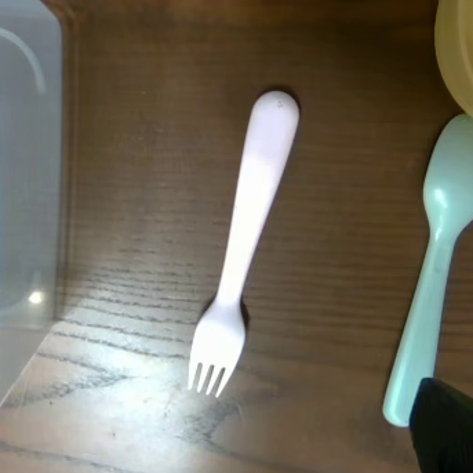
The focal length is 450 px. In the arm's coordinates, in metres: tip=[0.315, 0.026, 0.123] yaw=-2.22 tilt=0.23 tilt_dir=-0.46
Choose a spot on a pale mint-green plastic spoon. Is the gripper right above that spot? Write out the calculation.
Pale mint-green plastic spoon: at (461, 184)
Spot straight below the gripper: (205, 262)
Gap right in the image ≈ 0.116 m
Gap up in the image ≈ 0.040 m
Image right, in the arm's axes = (cos(yaw), sin(yaw)) = (cos(-2.22), sin(-2.22)) = (-0.605, -0.797)
Image up, in the arm's axes = (-sin(yaw), cos(yaw)) = (0.797, -0.605)
Move = gap right · image right + gap up · image up = 0.116 · (-0.605, -0.797) + 0.040 · (0.797, -0.605) = (-0.038, -0.117) m
Goal = tip + move = (0.315, 0.026) + (-0.038, -0.117) = (0.277, -0.091) m
Distance to move = √((-0.038)² + (-0.117)²) = 0.123 m
Lined up (within 0.02 m)? 0.123 ≥ 0.02, so no
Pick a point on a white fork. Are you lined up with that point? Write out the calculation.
White fork: at (218, 338)
Spot straight below the gripper: (205, 262)
Gap right in the image ≈ 0.007 m
Gap up in the image ≈ -0.037 m
Image right, in the arm's axes = (cos(yaw), sin(yaw)) = (cos(-2.22), sin(-2.22)) = (-0.605, -0.797)
Image up, in the arm's axes = (-sin(yaw), cos(yaw)) = (0.797, -0.605)
Move = gap right · image right + gap up · image up = 0.007 · (-0.605, -0.797) + (-0.037) · (0.797, -0.605) = (-0.034, 0.017) m
Goal = tip + move = (0.315, 0.026) + (-0.034, 0.017) = (0.281, 0.043) m
Distance to move = √((-0.034)² + 0.017²) = 0.038 m
Lined up (within 0.02 m)? 0.038 ≥ 0.02, so no
